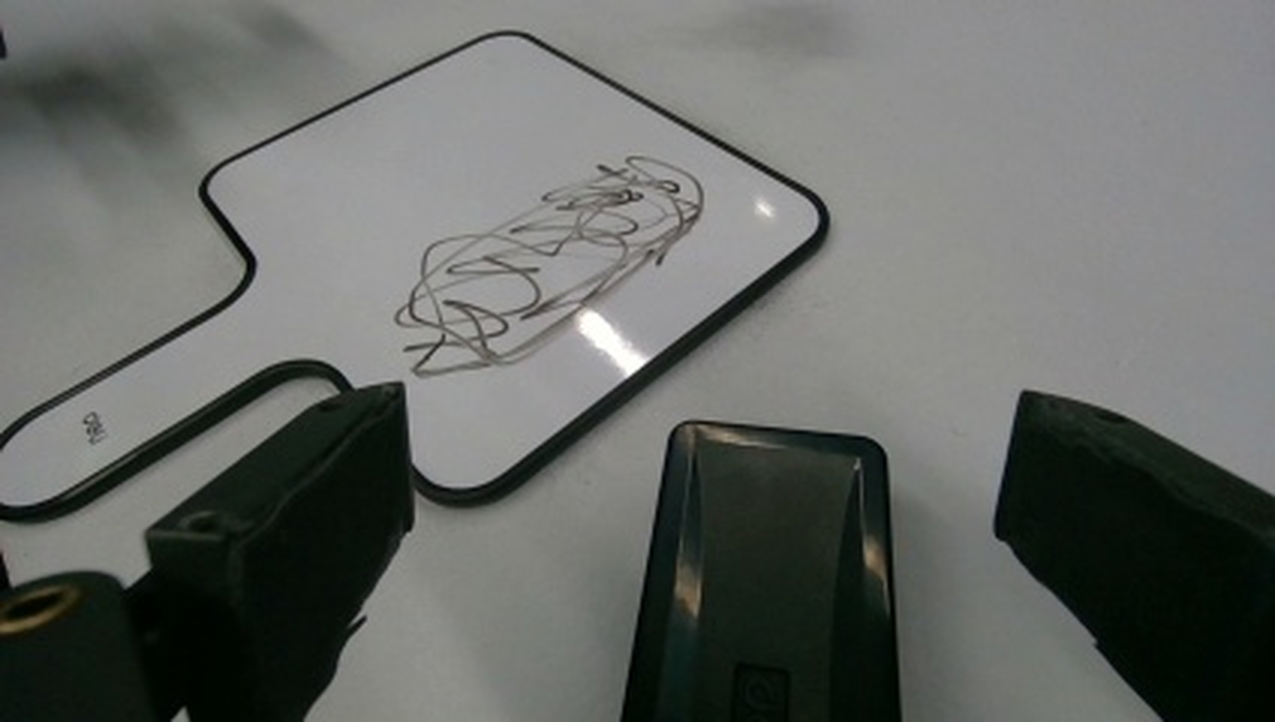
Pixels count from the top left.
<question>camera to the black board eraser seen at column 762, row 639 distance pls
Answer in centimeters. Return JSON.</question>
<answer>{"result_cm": 12.3}</answer>
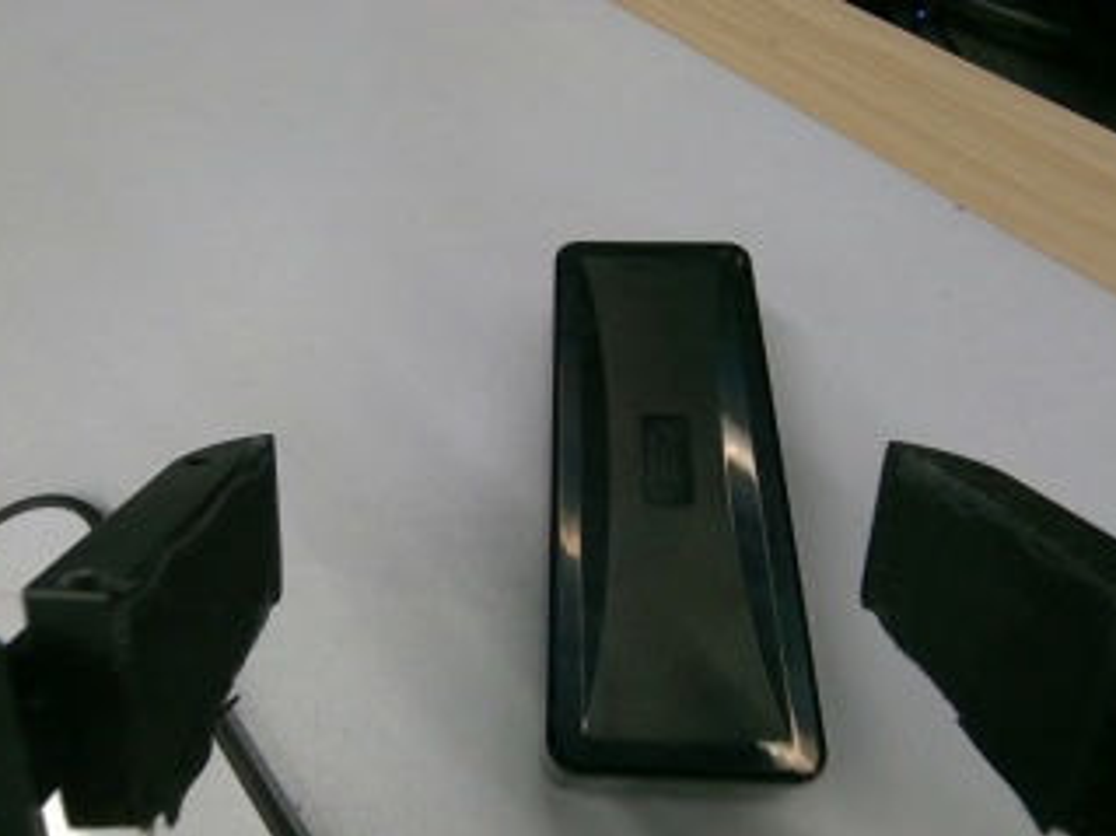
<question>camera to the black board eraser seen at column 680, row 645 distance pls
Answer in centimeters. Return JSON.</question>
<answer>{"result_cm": 14.3}</answer>
